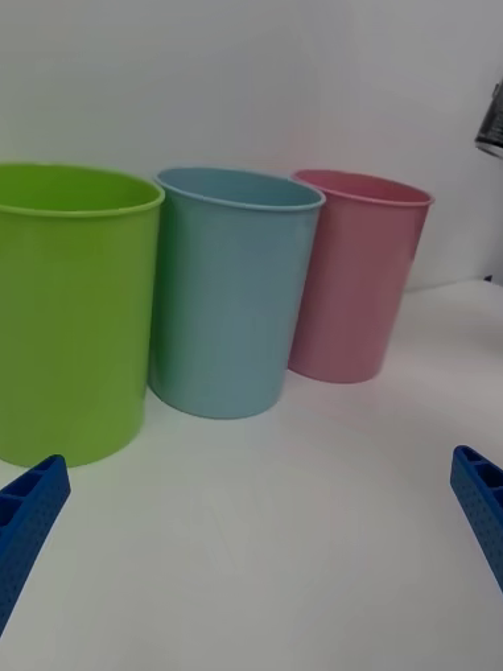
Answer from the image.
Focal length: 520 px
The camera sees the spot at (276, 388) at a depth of 55.1 centimetres.
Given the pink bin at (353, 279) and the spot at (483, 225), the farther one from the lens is the spot at (483, 225).
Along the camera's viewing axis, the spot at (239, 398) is 52.1 centimetres out.
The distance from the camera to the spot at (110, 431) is 44.7 centimetres.
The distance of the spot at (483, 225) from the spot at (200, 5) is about 69.7 centimetres.
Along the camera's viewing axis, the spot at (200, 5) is 50.3 centimetres out.
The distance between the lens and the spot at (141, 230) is 38.5 centimetres.
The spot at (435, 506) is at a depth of 44.6 centimetres.
